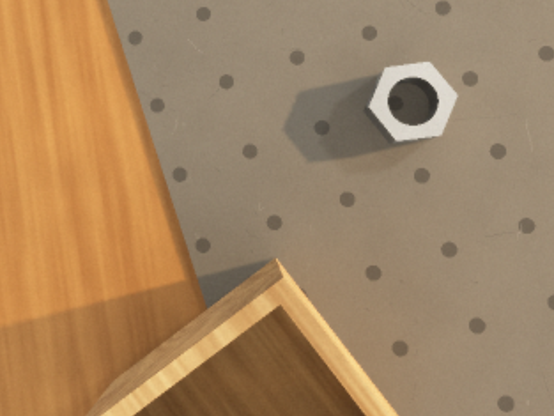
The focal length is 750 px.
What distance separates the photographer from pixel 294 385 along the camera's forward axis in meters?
0.348

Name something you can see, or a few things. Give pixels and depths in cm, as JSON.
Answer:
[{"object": "bin", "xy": [257, 411], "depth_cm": 34.8}, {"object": "nut", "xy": [434, 96], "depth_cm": 34.0}]

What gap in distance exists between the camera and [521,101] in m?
0.353

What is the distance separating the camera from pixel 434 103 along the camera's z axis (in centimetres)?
34.2

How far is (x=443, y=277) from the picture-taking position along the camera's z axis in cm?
35.3

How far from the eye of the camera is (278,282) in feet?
0.857
